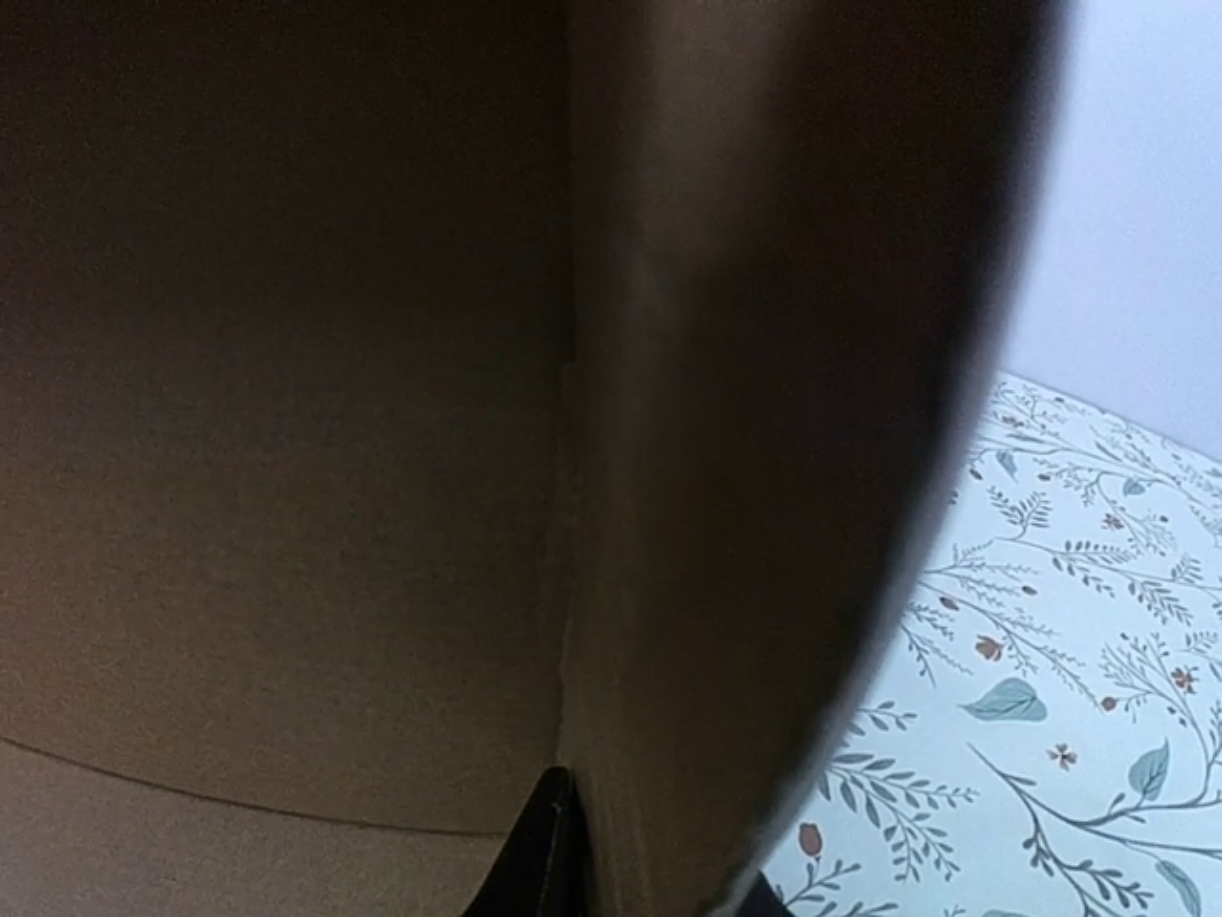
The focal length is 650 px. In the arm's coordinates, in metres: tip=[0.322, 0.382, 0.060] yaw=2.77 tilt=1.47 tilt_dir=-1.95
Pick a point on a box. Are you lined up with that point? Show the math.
Box: pixel (493, 373)
Going straight down, the gripper lands at: (603, 904)
Error right in the picture ≈ -0.020 m
Error up in the picture ≈ 0.017 m
Picture right, in the arm's axes = (cos(yaw), sin(yaw)) = (cos(2.77), sin(2.77)) = (-0.932, 0.363)
Picture up, in the arm's axes = (-sin(yaw), cos(yaw)) = (-0.363, -0.932)
Move = error right * picture right + error up * picture up = -0.020 * (-0.932, 0.363) + 0.017 * (-0.363, -0.932) = (0.012, -0.023) m
Target = tip + move = (0.322, 0.382) + (0.012, -0.023) = (0.334, 0.359) m
Length of the move = sqrt(0.012^2 + (-0.023)^2) = 0.026 m
Lined up (within 0.02 m)? 0.026 >= 0.02, so no
